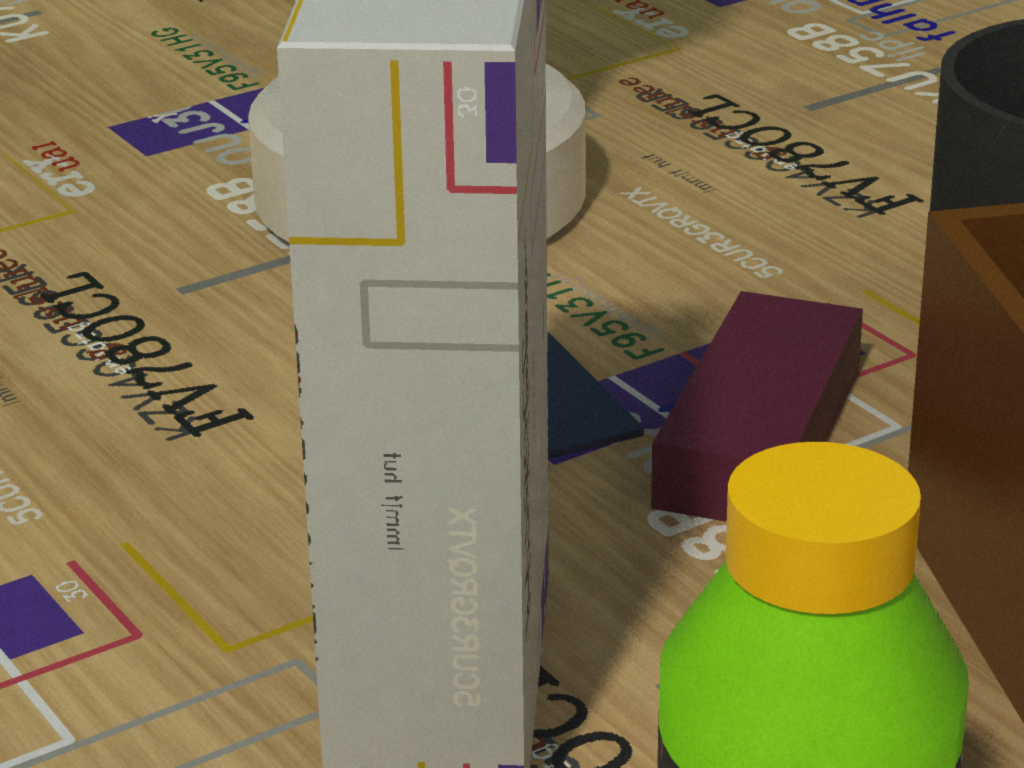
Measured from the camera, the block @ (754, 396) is 60 centimetres away.
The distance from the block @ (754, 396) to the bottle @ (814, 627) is 22 centimetres.
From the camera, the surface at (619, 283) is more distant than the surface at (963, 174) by 12 centimetres.
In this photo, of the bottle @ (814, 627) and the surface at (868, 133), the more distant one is the surface at (868, 133).
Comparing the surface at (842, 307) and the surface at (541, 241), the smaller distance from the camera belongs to the surface at (541, 241).
